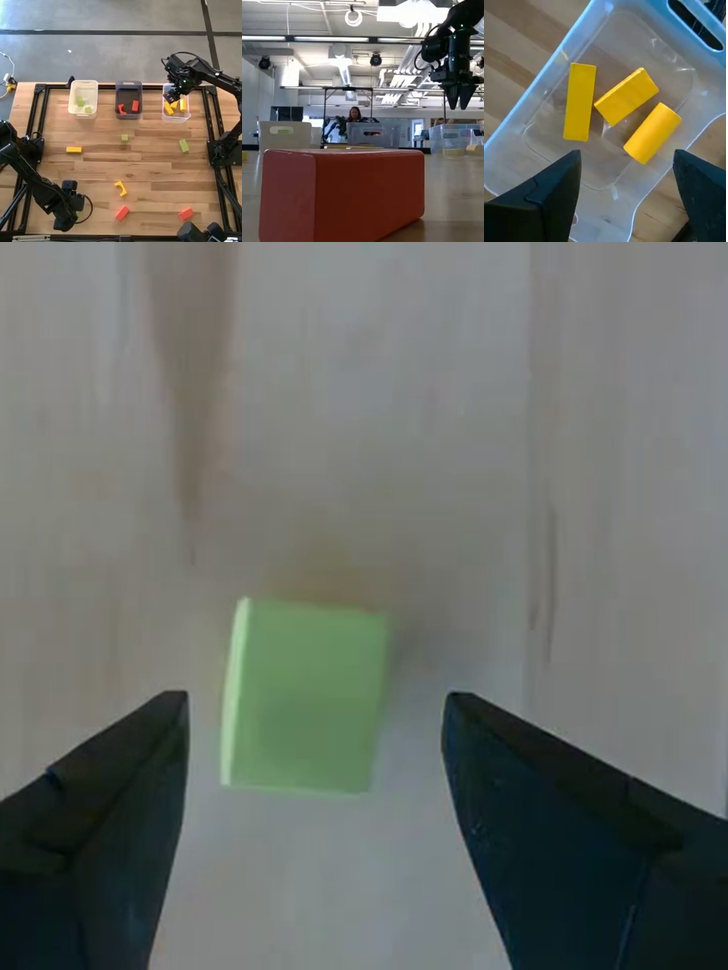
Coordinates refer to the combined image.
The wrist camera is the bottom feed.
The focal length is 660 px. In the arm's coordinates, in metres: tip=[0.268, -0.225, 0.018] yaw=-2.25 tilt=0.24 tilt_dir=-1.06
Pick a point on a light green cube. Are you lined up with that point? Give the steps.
Light green cube: at (304, 695)
Where the gripper would land: (313, 701)
Gap right in the image ≈ -0.002 m
Gap up in the image ≈ 0.001 m
Image right, in the arm's axes = (cos(yaw), sin(yaw)) = (cos(-2.25), sin(-2.25)) = (-0.628, -0.778)
Image up, in the arm's axes = (-sin(yaw), cos(yaw)) = (0.778, -0.628)
Move = gap right · image right + gap up · image up = -0.002 · (-0.628, -0.778) + 0.001 · (0.778, -0.628) = (0.002, 0.001) m
Target = tip + move = (0.268, -0.225) + (0.002, 0.001) = (0.270, -0.224) m
Length of the move = √(0.002² + 0.001²) = 0.002 m
Lined up (within 0.02 m)? 0.002 < 0.02, so yes
